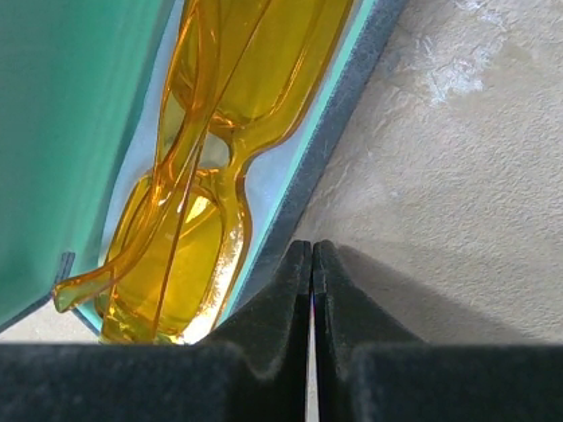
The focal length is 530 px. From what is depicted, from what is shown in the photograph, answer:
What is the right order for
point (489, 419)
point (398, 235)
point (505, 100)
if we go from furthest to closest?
point (398, 235) → point (505, 100) → point (489, 419)

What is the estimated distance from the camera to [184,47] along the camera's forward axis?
147 mm

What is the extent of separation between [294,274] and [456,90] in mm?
59

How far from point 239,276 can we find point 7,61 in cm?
8.0

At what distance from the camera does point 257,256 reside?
0.145m

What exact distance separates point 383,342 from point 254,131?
8.4 cm

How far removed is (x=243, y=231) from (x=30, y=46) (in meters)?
0.074

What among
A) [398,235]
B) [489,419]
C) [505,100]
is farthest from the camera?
[398,235]

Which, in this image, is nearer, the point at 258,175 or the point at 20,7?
the point at 20,7

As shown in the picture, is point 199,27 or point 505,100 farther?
point 199,27

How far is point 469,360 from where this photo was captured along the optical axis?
33mm

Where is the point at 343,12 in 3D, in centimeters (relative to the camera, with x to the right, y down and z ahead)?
(1.6, -5.0, 13.1)

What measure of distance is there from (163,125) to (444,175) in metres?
0.080

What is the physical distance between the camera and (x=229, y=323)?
9.0 centimetres

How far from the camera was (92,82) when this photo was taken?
0.498 ft

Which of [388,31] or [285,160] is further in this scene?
[285,160]

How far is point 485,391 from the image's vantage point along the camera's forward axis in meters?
0.032

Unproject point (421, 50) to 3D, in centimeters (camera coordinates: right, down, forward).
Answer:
(3.5, -4.0, 12.8)

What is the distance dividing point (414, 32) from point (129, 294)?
118 mm

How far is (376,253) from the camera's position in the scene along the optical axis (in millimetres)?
145

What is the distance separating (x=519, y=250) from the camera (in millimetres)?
124

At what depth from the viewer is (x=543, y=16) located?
11.1 centimetres

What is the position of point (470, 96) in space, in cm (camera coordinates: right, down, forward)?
(4.6, -2.8, 12.3)
